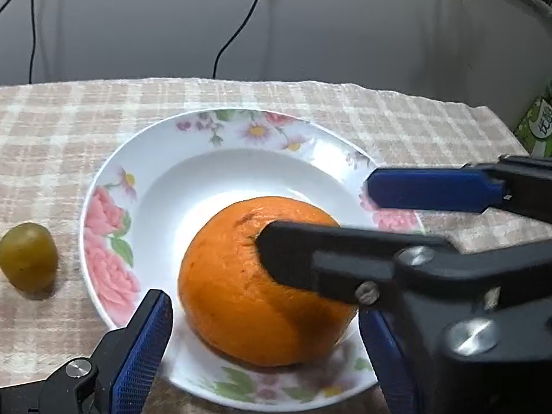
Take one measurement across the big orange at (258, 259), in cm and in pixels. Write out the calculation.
Physical span ≈ 6.6 cm
Endpoints: (247, 199), (278, 367)
Span in the image = √((278 - 247)² + (367 - 199)²) = 171 px
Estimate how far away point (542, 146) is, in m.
0.655
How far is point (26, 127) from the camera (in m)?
0.222
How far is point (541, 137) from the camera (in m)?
0.656
